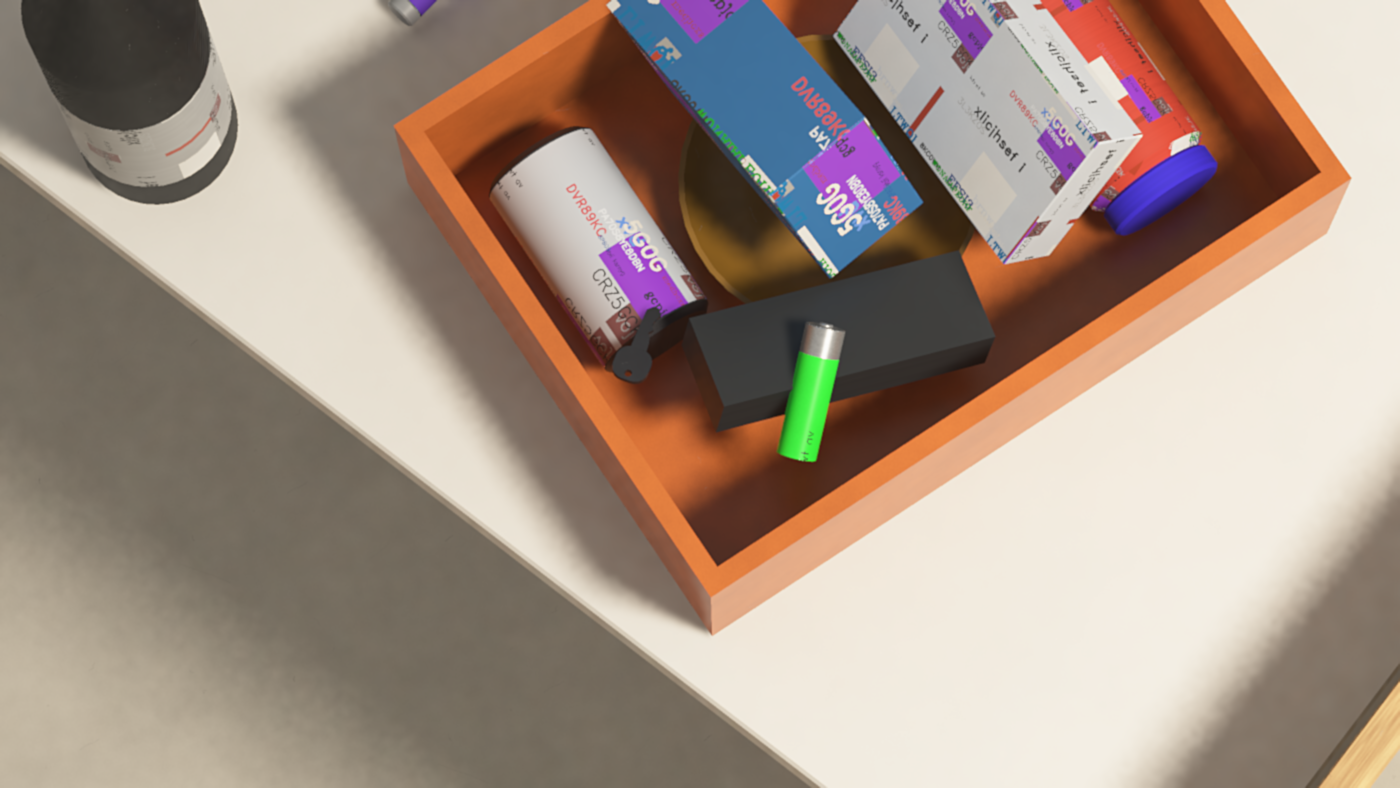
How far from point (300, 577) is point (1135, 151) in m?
0.931

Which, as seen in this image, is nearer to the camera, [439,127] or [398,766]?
[439,127]

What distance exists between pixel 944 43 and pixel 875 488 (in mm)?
244

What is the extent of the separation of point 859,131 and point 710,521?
25.6 centimetres

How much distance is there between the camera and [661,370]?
2860 millimetres

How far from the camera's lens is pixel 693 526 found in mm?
2842

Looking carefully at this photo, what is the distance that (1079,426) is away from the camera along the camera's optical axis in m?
2.855

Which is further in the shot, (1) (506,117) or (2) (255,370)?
(2) (255,370)

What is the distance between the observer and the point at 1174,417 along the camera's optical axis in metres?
2.855

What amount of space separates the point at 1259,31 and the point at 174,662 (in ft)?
3.260

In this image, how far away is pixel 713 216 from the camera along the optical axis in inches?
112.62

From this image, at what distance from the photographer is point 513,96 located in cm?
281.3

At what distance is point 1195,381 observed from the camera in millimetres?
2859

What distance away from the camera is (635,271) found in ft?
9.199

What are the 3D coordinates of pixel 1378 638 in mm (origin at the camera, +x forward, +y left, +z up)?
(2829, -362, -130)

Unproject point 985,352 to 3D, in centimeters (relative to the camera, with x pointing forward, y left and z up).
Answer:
(280.3, -15.1, 2.2)

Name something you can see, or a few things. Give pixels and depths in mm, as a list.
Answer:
- key [637, 352]: 2785 mm
- box [994, 110]: 2770 mm
